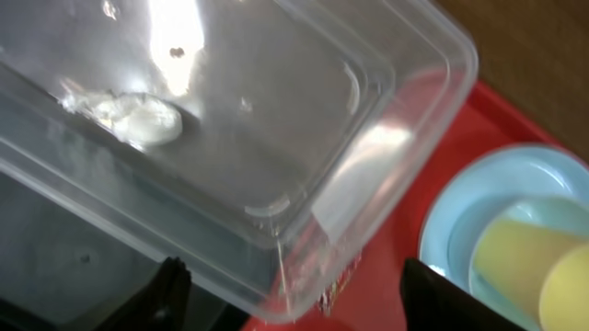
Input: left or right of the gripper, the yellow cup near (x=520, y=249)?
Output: right
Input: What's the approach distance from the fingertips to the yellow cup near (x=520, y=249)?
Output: 9.7 centimetres
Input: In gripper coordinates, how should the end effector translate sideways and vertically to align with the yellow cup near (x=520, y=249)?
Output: 16.5 centimetres right / 7.8 centimetres down
